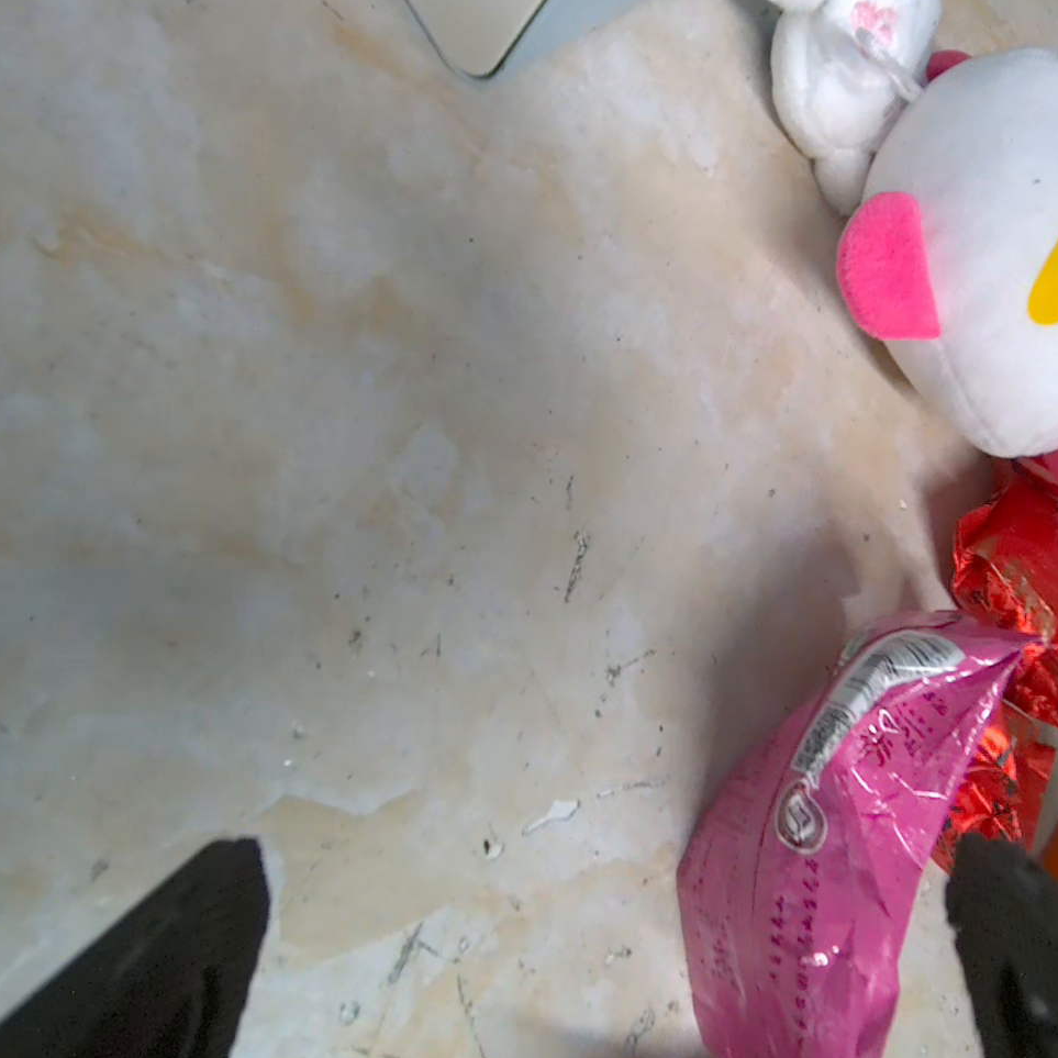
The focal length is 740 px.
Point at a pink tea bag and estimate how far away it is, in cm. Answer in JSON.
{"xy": [806, 850], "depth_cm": 16.2}
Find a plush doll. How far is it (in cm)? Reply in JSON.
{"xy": [1026, 269], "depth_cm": 19.0}
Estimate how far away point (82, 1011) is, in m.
0.064
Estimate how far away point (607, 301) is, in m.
0.201
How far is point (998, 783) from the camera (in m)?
0.214
